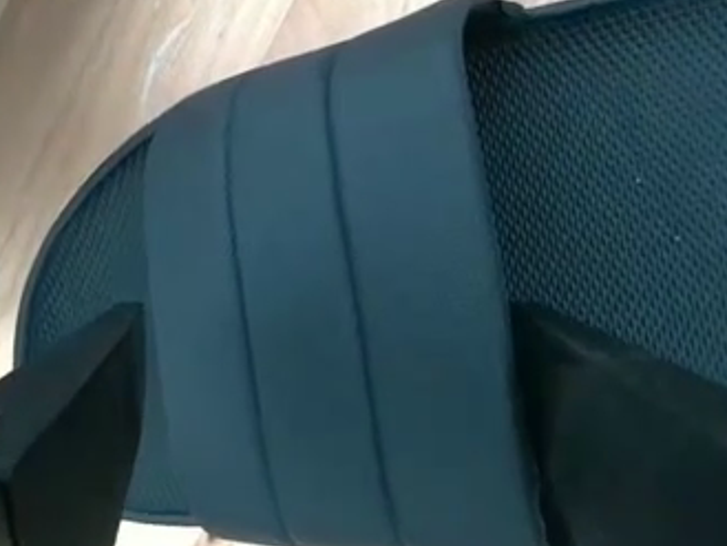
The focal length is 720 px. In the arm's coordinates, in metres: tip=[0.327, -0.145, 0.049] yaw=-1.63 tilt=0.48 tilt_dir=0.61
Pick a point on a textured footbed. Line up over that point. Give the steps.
Textured footbed: pixel (719, 113)
Going straight down, the gripper lands at: (326, 326)
Offset right in the picture ~ 0.062 m
Offset up in the picture ~ 0.035 m
Picture right, in the arm's axes = (cos(yaw), sin(yaw)) = (cos(-1.63), sin(-1.63)) = (-0.059, -0.998)
Picture up, in the arm's axes = (-sin(yaw), cos(yaw)) = (0.998, -0.059)
Move = offset right * picture right + offset up * picture up = 0.062 * (-0.059, -0.998) + 0.035 * (0.998, -0.059) = (0.031, -0.064) m
Goal = tip + move = (0.327, -0.145) + (0.031, -0.064) = (0.358, -0.209) m
Distance to move = sqrt(0.031**2 + (-0.064)**2) = 0.071 m
Lined up to begin with (within 0.02 m)? 0.071 >= 0.02, so no
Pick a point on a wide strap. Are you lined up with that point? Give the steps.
Wide strap: pixel (330, 308)
Going straight down, the gripper lands at: (326, 326)
Offset right in the picture ~ 0.001 m
Offset up in the picture ~ 0.003 m
Picture right, in the arm's axes = (cos(yaw), sin(yaw)) = (cos(-1.63), sin(-1.63)) = (-0.059, -0.998)
Picture up, in the arm's axes = (-sin(yaw), cos(yaw)) = (0.998, -0.059)
Move = offset right * picture right + offset up * picture up = 0.001 * (-0.059, -0.998) + 0.003 * (0.998, -0.059) = (0.003, -0.001) m
Goal = tip + move = (0.327, -0.145) + (0.003, -0.001) = (0.330, -0.146) m
Distance to move = sqrt(0.003**2 + (-0.001)**2) = 0.003 m
Lined up (within 0.02 m)? 0.003 < 0.02, so yes
